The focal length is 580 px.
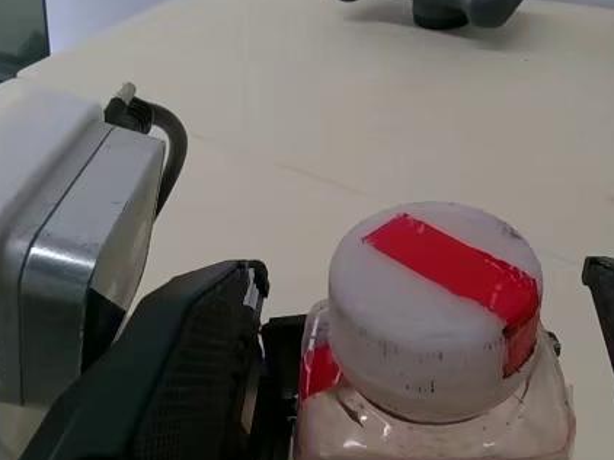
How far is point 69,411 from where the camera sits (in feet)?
0.208

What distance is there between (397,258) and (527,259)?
0.068ft

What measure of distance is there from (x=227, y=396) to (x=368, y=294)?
2.5cm

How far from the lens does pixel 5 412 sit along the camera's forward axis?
0.104 m

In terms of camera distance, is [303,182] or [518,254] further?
[303,182]

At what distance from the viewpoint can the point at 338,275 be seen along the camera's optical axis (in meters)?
0.091

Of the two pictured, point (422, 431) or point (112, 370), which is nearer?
point (112, 370)

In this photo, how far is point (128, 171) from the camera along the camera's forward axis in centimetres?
10.7

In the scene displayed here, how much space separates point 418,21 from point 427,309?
576mm

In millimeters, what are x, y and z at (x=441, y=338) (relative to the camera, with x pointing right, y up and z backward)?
(19, -15, -80)

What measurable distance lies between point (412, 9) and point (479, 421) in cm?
62.1

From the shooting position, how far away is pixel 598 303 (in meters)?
0.088

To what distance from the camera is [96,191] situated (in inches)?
3.97

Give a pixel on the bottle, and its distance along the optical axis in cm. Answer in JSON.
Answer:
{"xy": [432, 357], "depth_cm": 7.9}

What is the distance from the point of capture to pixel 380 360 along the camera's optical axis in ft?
0.272

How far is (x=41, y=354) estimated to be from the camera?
94 mm

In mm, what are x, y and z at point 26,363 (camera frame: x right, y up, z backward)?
(-44, -21, -95)
